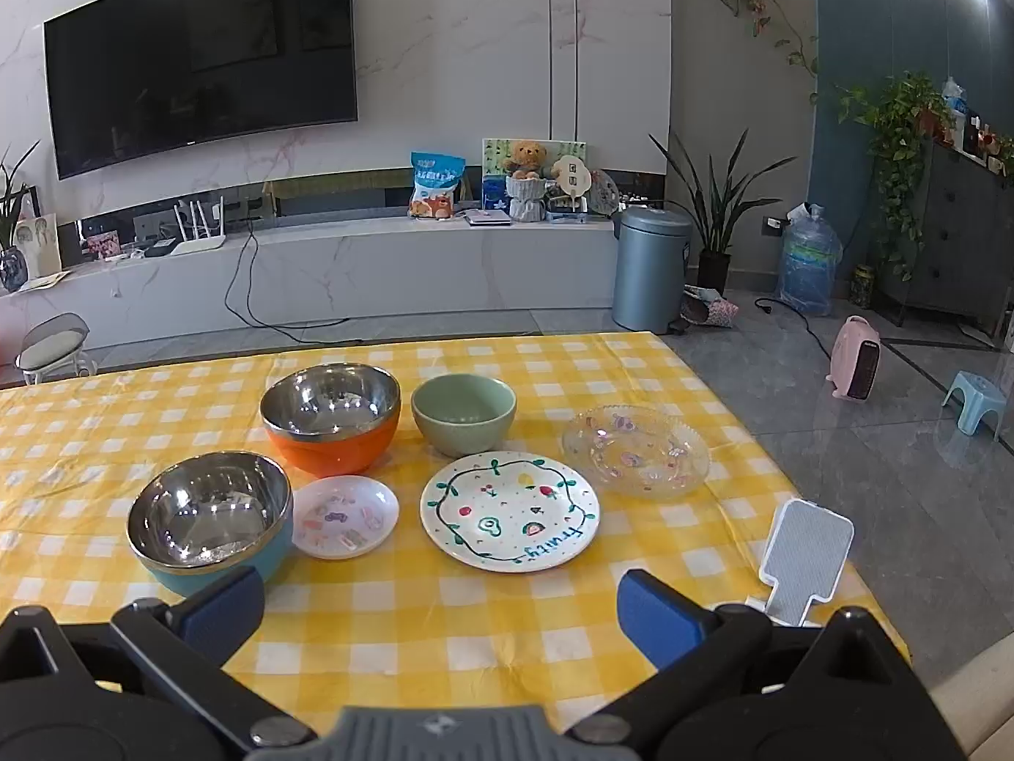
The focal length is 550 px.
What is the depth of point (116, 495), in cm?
49.1
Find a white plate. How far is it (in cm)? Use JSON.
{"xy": [506, 512], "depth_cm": 45.5}
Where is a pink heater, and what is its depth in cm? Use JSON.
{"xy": [856, 346], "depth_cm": 130.0}
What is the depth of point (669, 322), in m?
1.757
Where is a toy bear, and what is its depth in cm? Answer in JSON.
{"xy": [526, 161], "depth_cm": 177.6}
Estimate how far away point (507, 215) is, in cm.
188.4
